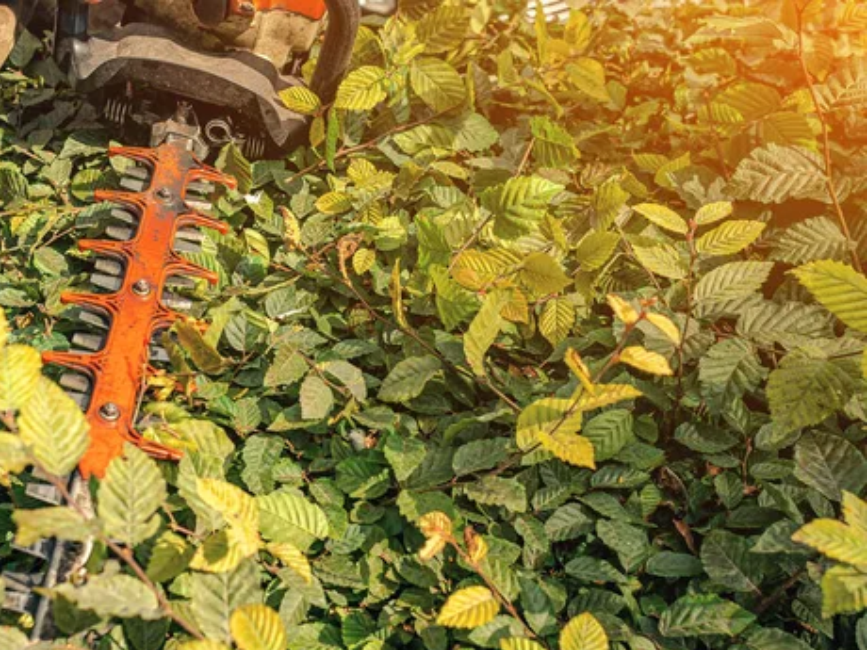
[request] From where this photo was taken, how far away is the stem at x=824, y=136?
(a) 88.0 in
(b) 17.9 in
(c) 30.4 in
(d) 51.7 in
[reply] (c) 30.4 in
